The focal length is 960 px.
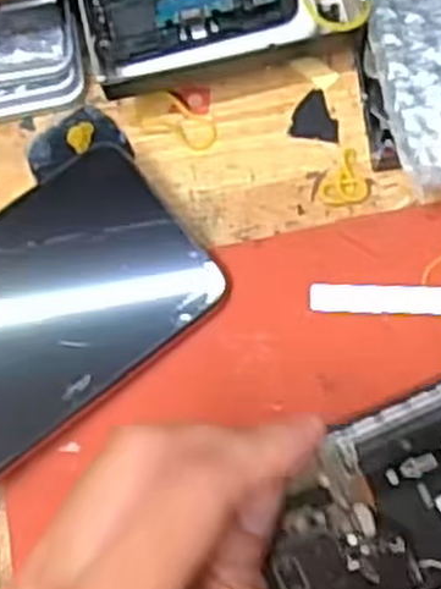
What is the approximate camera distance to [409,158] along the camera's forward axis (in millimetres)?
327

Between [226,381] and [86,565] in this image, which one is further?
[226,381]

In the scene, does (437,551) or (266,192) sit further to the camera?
(266,192)

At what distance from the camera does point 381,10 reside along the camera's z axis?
1.110 ft

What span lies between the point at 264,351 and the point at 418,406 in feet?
0.236

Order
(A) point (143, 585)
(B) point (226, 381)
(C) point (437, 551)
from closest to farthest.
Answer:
(A) point (143, 585), (C) point (437, 551), (B) point (226, 381)

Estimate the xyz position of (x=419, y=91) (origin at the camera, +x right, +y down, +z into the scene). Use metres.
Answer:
(0.070, -0.071, 0.329)

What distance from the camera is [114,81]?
34.1 centimetres

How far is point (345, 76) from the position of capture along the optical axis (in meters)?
0.364

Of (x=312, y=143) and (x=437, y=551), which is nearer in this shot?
(x=437, y=551)

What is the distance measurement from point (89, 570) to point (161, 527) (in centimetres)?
2.0

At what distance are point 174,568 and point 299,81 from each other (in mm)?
200

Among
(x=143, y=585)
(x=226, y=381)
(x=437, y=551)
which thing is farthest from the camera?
(x=226, y=381)

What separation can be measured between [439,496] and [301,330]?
0.077 meters

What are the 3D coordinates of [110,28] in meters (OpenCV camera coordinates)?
(-0.039, -0.095, 0.339)

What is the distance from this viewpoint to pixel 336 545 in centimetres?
29.6

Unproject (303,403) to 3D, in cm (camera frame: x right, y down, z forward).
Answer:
(2.9, 3.8, 33.5)

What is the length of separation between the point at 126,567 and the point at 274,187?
166mm

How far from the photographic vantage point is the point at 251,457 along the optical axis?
26.1cm

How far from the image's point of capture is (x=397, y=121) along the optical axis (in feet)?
1.088

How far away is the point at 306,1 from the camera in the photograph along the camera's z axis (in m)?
0.341

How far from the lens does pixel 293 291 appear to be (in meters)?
0.342

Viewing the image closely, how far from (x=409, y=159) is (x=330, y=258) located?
0.151ft
